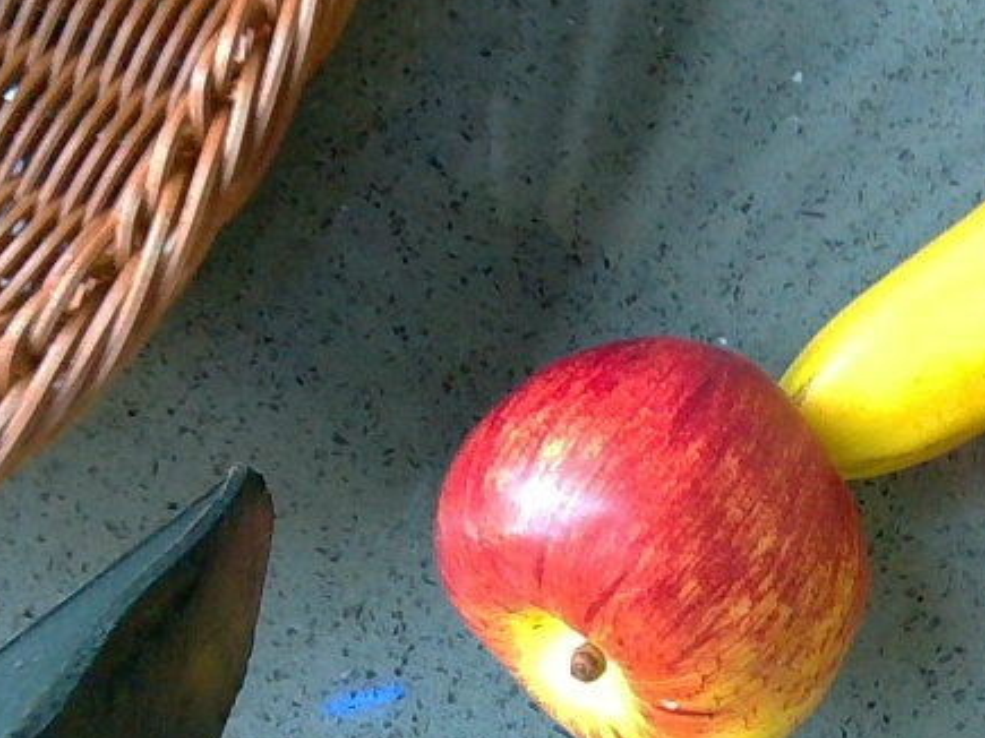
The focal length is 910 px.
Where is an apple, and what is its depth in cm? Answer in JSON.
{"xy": [651, 542], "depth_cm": 13.0}
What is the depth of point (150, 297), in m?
0.14
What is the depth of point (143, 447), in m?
0.21
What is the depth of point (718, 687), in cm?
13.0
